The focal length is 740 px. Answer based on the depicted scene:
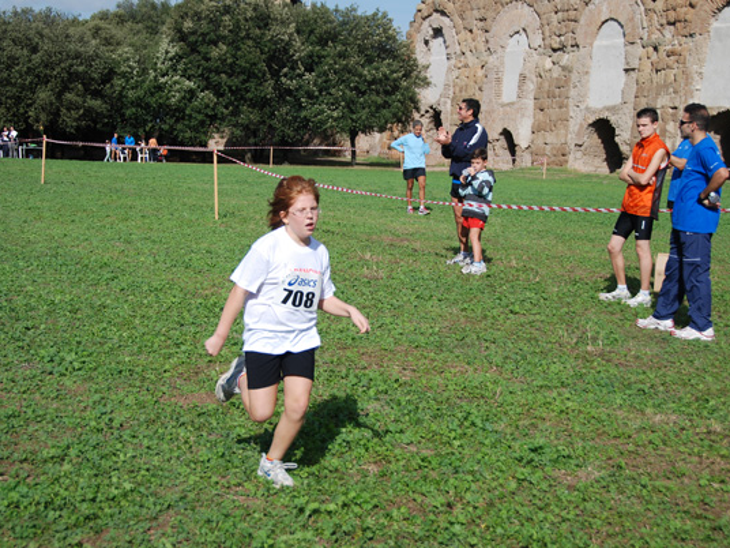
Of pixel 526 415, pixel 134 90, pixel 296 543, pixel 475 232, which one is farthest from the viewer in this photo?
pixel 134 90

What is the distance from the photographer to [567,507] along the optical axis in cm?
403

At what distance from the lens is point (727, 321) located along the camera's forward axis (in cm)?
808

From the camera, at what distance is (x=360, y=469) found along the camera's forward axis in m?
4.38

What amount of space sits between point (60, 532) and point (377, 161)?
4633cm

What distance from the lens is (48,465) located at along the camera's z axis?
13.6 ft

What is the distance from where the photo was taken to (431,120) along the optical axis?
151 feet

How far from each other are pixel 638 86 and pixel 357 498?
3257cm

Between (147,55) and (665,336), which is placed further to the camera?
(147,55)

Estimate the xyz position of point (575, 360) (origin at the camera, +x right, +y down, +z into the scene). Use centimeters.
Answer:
(183, 75, 648)

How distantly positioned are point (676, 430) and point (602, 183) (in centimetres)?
2676

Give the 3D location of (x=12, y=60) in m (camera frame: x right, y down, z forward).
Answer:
(-19.64, -11.89, 40.92)

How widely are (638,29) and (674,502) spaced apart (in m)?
32.6

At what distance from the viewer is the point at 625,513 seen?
4.01 metres

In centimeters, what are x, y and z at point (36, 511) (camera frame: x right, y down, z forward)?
(-165, 119, 369)

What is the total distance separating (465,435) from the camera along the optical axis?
486 centimetres

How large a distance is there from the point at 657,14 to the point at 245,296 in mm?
32710

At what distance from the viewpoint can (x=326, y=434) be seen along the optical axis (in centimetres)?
476

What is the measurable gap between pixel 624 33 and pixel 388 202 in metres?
20.2

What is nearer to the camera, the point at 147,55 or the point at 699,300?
the point at 699,300

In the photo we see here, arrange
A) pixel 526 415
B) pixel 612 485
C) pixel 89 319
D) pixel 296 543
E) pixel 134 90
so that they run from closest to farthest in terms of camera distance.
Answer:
pixel 296 543 < pixel 612 485 < pixel 526 415 < pixel 89 319 < pixel 134 90

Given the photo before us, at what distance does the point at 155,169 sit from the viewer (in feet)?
94.1
